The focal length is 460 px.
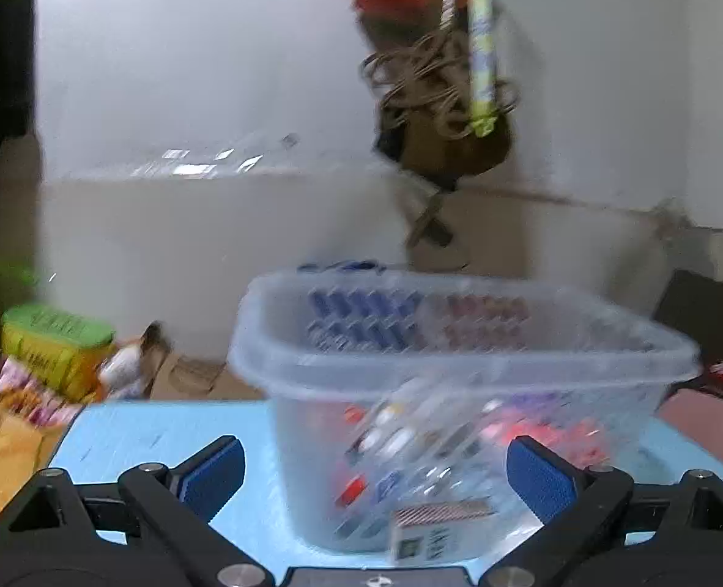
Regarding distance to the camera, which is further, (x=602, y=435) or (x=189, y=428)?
(x=189, y=428)

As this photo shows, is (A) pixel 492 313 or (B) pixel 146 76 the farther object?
(B) pixel 146 76

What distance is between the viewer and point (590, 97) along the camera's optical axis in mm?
1049

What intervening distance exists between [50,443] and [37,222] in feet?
1.914

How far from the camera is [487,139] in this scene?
2.654ft

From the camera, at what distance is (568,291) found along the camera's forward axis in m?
0.382

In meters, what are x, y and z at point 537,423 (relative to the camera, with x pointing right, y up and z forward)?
(0.090, -0.065, 0.213)

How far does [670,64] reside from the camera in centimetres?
105.3

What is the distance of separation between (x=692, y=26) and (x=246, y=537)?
1756 mm

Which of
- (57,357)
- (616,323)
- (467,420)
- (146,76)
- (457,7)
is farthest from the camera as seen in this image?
(146,76)

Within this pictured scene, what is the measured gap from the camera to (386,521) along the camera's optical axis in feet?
0.723

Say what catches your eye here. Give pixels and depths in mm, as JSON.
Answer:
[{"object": "brown bag", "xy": [444, 143], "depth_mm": 794}, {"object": "white wall", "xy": [203, 57], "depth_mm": 893}]

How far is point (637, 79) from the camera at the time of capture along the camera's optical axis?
41.45 inches

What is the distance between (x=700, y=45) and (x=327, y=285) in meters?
1.529

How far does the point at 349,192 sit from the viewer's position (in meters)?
1.017

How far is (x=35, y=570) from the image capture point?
46 mm

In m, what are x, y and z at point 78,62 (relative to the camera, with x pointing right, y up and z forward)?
(-0.671, 0.569, 0.831)

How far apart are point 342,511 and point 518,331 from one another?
0.796 feet
